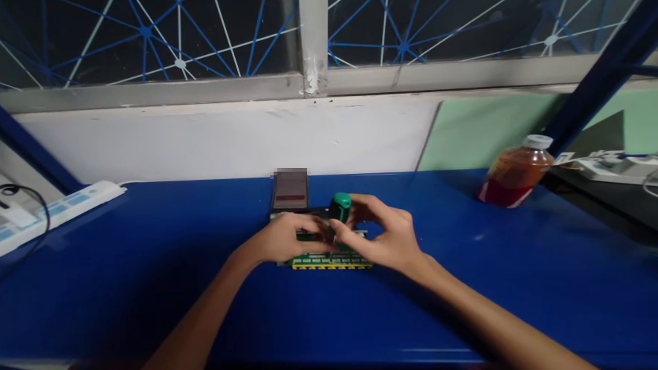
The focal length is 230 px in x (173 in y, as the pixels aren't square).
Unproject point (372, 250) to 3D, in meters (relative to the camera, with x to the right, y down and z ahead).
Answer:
(0.042, 0.088, 0.275)

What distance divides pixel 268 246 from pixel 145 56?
0.531 meters

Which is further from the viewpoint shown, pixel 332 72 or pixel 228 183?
pixel 228 183

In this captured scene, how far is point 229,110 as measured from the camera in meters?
0.421

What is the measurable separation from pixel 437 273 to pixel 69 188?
839 mm

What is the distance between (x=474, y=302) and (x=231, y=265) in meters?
0.261

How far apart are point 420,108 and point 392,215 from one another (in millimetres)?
335

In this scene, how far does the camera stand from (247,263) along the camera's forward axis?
0.291 metres

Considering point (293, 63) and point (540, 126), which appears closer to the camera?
point (293, 63)

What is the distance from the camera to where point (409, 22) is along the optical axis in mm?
413

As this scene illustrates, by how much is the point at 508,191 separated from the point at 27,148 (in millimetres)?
1050

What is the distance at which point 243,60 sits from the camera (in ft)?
1.289

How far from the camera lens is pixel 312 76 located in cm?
43.2

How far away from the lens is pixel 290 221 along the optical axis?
12.36 inches

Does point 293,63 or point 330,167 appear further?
point 330,167

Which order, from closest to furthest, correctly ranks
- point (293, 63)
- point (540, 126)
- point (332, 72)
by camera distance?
point (293, 63), point (332, 72), point (540, 126)

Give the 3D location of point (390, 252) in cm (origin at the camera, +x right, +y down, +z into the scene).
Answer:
(6.2, 9.0, 28.1)

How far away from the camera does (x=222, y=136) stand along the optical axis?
1.543 ft

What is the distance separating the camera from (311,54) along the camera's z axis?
0.394m

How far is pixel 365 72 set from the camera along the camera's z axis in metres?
0.486

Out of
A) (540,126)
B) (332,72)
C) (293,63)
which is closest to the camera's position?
(293,63)

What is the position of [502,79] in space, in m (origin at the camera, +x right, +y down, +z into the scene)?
(0.395, -0.323, 0.543)

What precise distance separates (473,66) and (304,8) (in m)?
0.410
